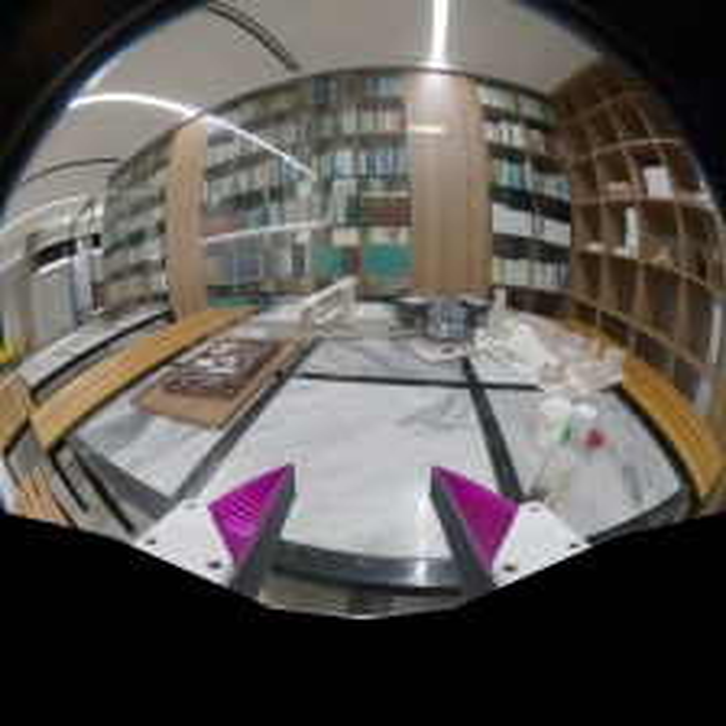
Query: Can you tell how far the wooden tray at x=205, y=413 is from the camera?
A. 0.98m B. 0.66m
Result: B.
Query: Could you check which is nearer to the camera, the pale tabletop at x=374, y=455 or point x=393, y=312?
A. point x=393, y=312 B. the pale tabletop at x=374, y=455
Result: B.
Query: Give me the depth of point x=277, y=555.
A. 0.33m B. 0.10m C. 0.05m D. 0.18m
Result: A.
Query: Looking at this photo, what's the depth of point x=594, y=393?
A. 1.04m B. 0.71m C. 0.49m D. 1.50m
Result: B.
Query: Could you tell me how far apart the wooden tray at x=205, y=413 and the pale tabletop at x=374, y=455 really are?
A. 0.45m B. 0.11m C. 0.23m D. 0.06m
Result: A.
